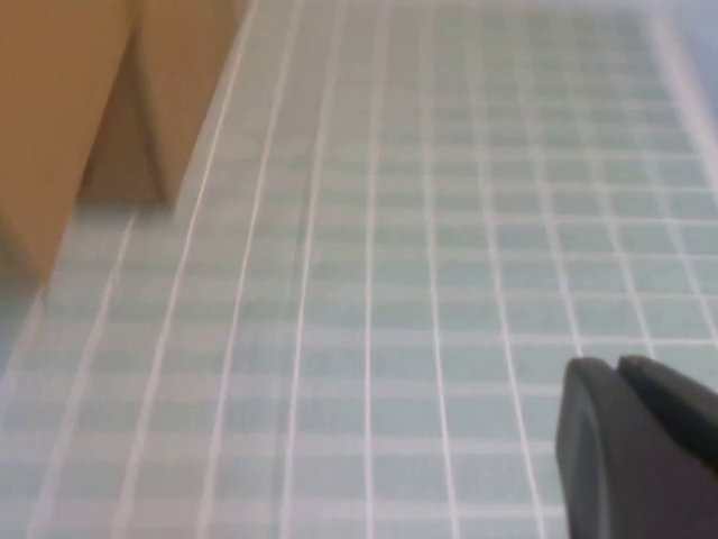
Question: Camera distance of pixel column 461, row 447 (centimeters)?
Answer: 42 centimeters

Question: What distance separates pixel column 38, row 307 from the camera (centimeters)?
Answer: 51 centimeters

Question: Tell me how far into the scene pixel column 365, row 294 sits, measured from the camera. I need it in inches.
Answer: 20 inches

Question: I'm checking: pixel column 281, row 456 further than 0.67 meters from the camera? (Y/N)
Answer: N

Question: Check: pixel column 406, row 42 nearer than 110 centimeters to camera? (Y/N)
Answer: Y

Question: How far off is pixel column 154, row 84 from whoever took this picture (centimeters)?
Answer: 48 centimeters

